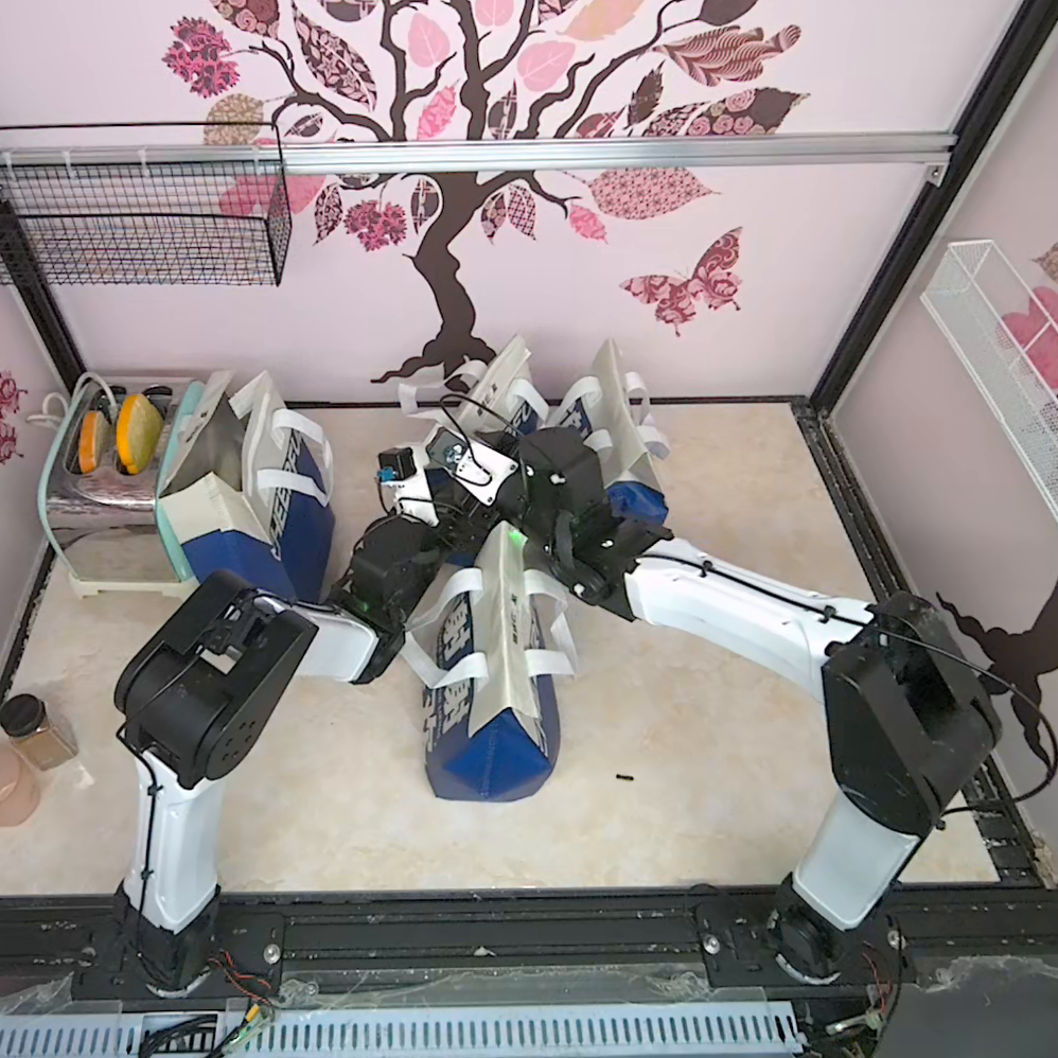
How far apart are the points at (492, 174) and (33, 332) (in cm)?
68.7
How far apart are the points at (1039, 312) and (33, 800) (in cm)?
122.1
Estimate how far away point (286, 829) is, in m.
0.833
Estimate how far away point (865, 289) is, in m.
1.111
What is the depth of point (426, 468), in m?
0.826
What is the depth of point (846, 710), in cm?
47.5
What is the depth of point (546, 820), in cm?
83.9
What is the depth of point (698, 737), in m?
0.895
